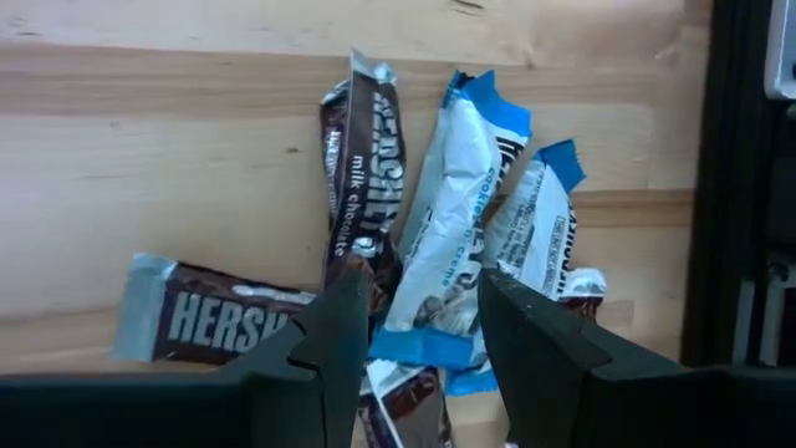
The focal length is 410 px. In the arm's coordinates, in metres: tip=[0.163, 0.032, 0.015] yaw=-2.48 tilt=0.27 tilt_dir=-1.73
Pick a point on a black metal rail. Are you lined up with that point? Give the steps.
Black metal rail: pixel (746, 187)
Spot straight below the gripper: (425, 279)
Error right in the picture ~ 0.118 m
Error up in the picture ~ 0.025 m
Picture right, in the arm's axes = (cos(yaw), sin(yaw)) = (cos(-2.48), sin(-2.48)) = (-0.789, -0.614)
Picture up, in the arm's axes = (-sin(yaw), cos(yaw)) = (0.614, -0.789)
Move = error right * picture right + error up * picture up = 0.118 * (-0.789, -0.614) + 0.025 * (0.614, -0.789) = (-0.078, -0.092) m
Target = tip + move = (0.163, 0.032) + (-0.078, -0.092) = (0.085, -0.060) m
Distance to move = sqrt((-0.078)**2 + (-0.092)**2) = 0.121 m
Lined up (within 0.02 m)? 0.121 >= 0.02, so no
